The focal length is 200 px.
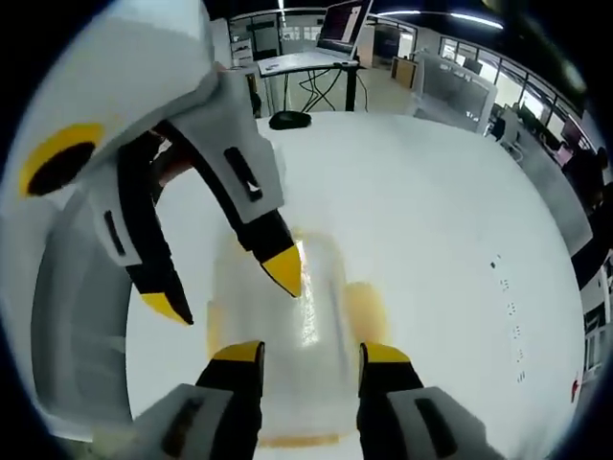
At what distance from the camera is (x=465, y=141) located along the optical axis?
0.44 meters

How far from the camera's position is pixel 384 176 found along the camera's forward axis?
1.073ft

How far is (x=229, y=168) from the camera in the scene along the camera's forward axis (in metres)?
0.08

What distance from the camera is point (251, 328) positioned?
0.21 m

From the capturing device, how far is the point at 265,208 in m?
0.09

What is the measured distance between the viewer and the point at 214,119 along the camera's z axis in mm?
61

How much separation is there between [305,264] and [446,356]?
0.718 feet

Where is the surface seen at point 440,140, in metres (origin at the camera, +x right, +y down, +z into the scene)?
(0.371, -0.294, 0.420)

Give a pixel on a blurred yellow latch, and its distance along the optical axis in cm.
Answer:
[364, 302], 22.0 cm

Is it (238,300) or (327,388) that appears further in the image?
(238,300)

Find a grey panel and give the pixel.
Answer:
[77, 315]

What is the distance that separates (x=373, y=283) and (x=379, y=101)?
121.05 inches

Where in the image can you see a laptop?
(306, 57)

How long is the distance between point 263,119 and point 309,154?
9.31 inches

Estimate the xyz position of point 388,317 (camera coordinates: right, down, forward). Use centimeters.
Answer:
(9.2, 8.4, 20.8)

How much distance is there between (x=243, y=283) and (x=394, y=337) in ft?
0.62

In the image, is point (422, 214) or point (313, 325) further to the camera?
point (422, 214)

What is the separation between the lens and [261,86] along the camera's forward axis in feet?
4.48

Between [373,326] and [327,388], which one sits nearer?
[327,388]

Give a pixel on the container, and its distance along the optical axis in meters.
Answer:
(316, 315), 0.214 meters

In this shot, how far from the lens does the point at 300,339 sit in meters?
0.20
